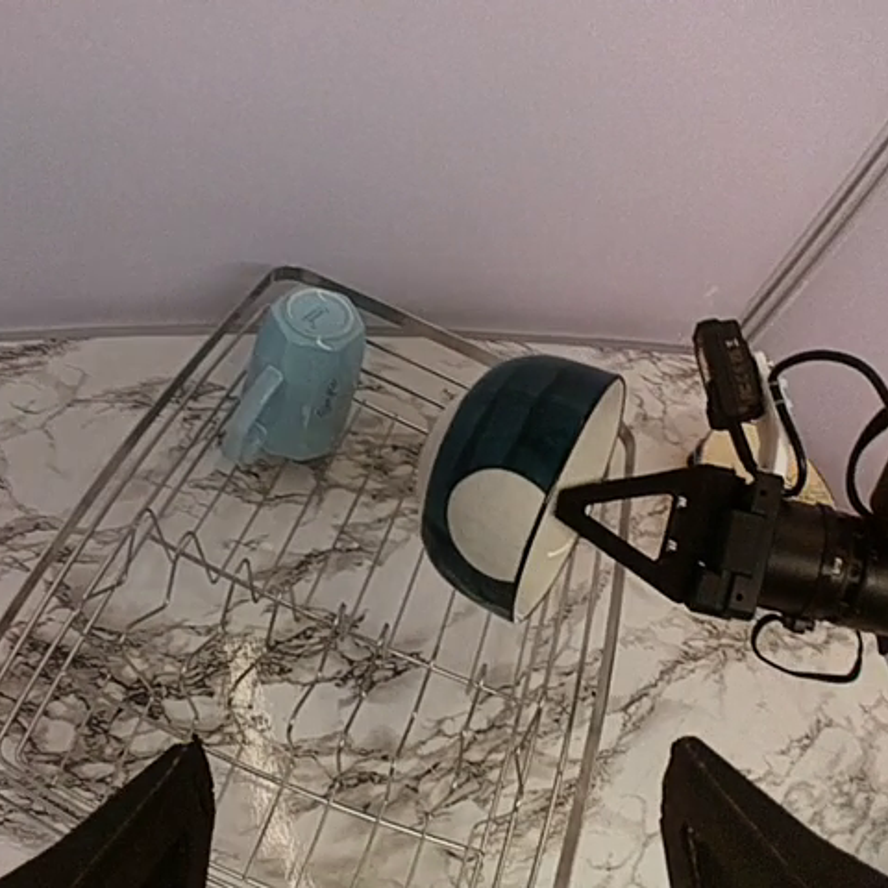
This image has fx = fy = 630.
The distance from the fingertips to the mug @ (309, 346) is 32 cm.
